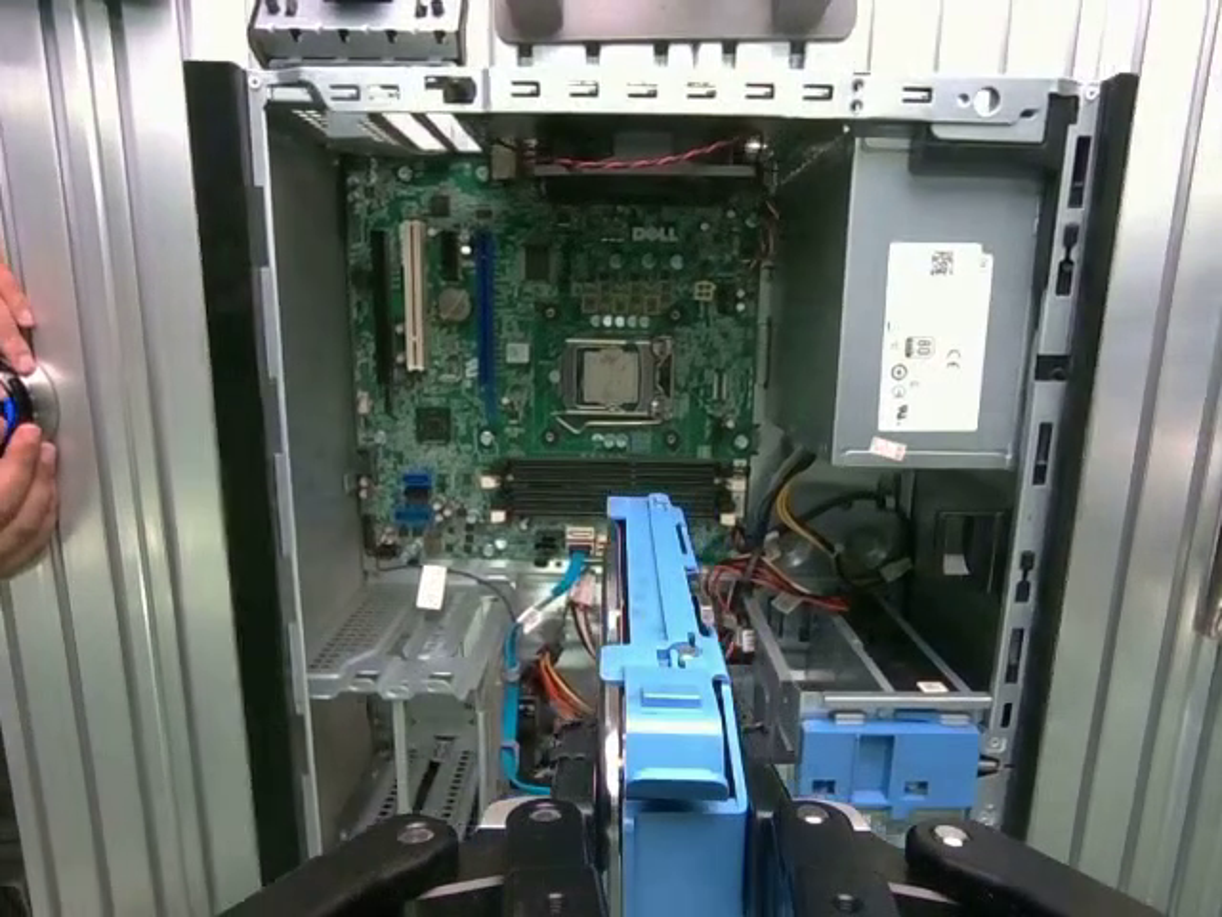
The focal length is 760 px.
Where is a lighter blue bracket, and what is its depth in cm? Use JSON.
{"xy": [892, 755], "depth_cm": 34.1}
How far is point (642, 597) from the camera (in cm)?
19.0
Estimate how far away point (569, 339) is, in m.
0.454
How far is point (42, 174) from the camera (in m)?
0.452
